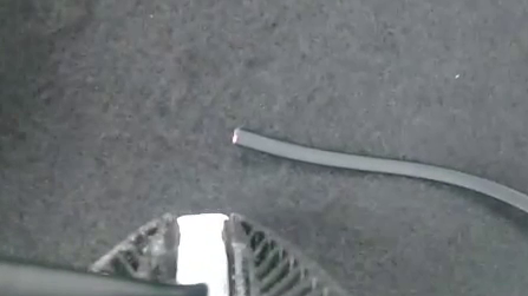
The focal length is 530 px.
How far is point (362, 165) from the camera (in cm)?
16.9
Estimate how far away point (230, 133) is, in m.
0.165
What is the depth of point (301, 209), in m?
0.167
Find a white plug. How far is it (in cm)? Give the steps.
Pixel: (202, 263)
Edges: (176, 270), (228, 264)
Span in the image = sqrt((228 - 176)^2 + (270 - 264)^2) = 52 px
True span ≈ 1.1 cm
Distance from the camera = focal length * true span / span in the image = 530 * 1.1 / 52 = 11.2 cm
